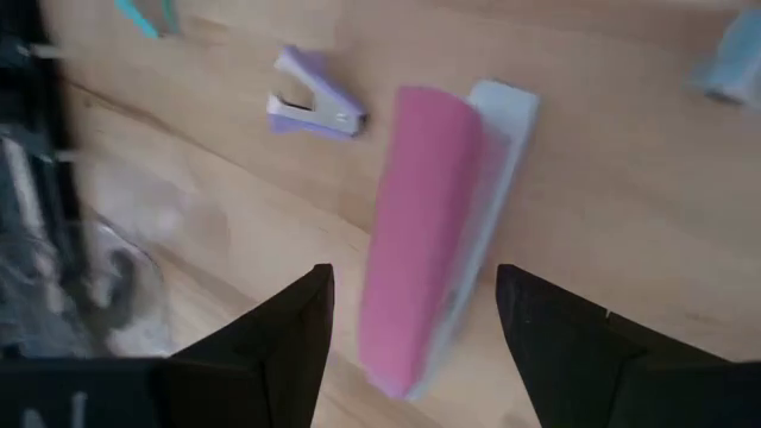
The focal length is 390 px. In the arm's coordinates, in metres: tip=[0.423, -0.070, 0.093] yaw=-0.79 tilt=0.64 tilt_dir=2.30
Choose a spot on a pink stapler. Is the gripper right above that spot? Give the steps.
Pink stapler: at (429, 226)
Going straight down, the gripper lands at: (525, 207)
Error right in the picture ≈ -0.009 m
Error up in the picture ≈ 0.009 m, after correcting for the viewing angle (in raw pixels, the point is below the landing spot)
Picture right, in the arm's axes = (cos(yaw), sin(yaw)) = (cos(-0.79), sin(-0.79)) = (0.704, -0.710)
Picture up, in the arm's axes = (-sin(yaw), cos(yaw)) = (0.710, 0.704)
Move = error right × picture right + error up × picture up = -0.009 × (0.704, -0.710) + 0.009 × (0.710, 0.704) = (0.000, 0.013) m
New position = tip + move = (0.423, -0.070) + (0.000, 0.013) = (0.423, -0.057) m
Length of the move = √(0.000² + 0.013²) = 0.013 m
Lined up (within 0.02 m)? 0.013 < 0.02, so yes
